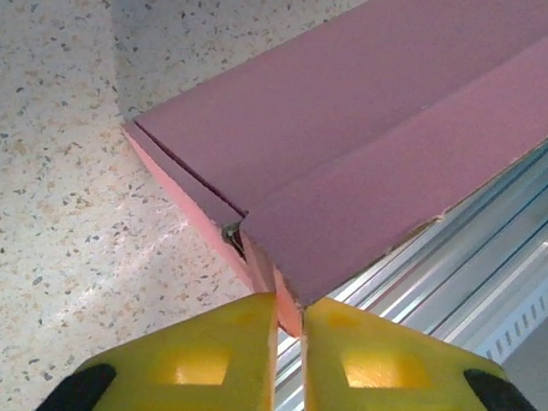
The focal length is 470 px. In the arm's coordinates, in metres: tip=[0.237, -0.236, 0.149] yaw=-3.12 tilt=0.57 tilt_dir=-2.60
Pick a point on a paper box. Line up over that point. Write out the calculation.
Paper box: at (404, 112)
Spot straight below the gripper: (248, 278)
Error right in the picture ≈ 0.039 m
Error up in the picture ≈ 0.038 m
Picture right, in the arm's axes = (cos(yaw), sin(yaw)) = (cos(-3.12), sin(-3.12)) = (-1.000, -0.022)
Picture up, in the arm's axes = (-sin(yaw), cos(yaw)) = (0.022, -1.000)
Move = error right · picture right + error up · picture up = 0.039 · (-1.000, -0.022) + 0.038 · (0.022, -1.000) = (-0.038, -0.039) m
Target = tip + move = (0.237, -0.236) + (-0.038, -0.039) = (0.199, -0.275) m
Distance to move = √((-0.038)² + (-0.039)²) = 0.054 m
Already lined up (within 0.02 m)? 0.054 ≥ 0.02, so no
